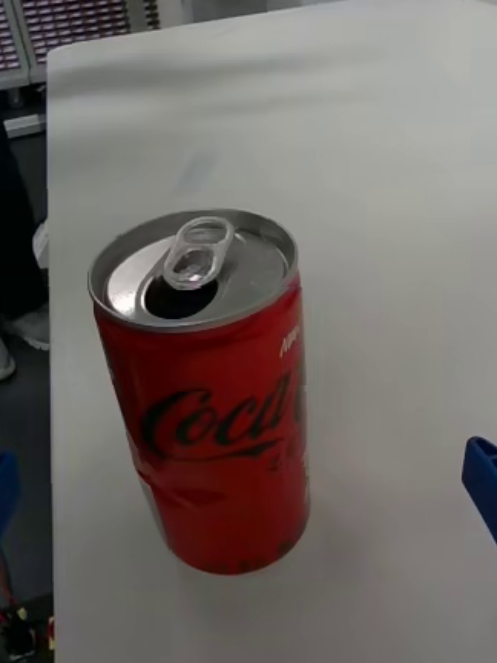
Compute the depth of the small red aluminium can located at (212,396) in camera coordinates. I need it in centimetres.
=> about 14.2 centimetres
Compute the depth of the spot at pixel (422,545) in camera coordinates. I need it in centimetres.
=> about 19.6 centimetres
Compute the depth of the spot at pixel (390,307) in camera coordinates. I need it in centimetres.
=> about 29.2 centimetres
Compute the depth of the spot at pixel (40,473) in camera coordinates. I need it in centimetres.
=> about 125.1 centimetres
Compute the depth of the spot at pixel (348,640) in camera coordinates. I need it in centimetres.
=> about 17.5 centimetres
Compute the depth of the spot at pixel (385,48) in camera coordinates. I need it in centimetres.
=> about 66.4 centimetres
